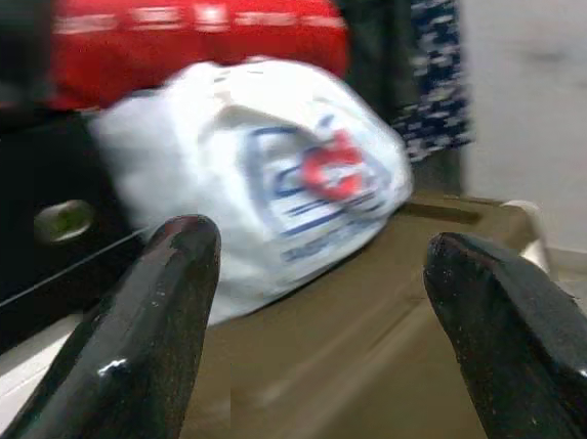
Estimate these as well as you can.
Comparing the red bag near [194, 31] and the spot at [364, 409], the smaller distance from the camera belongs to the spot at [364, 409].
In the comparison between the spot at [455, 220] and the spot at [410, 113], the closer to the camera is the spot at [455, 220].
The camera sees the spot at [29, 268] at a depth of 29.6 centimetres.
Checking the spot at [306, 20] against the spot at [438, 82], the farther from the camera turns out to be the spot at [438, 82].
By my estimate, the spot at [540, 292] is 6.7 centimetres from the camera.
Measured point to point, the spot at [410, 113] and the red bag near [194, 31] are 68.9 centimetres apart.
Going straight from the spot at [438, 82] to the spot at [540, 292] covers 107.2 centimetres.
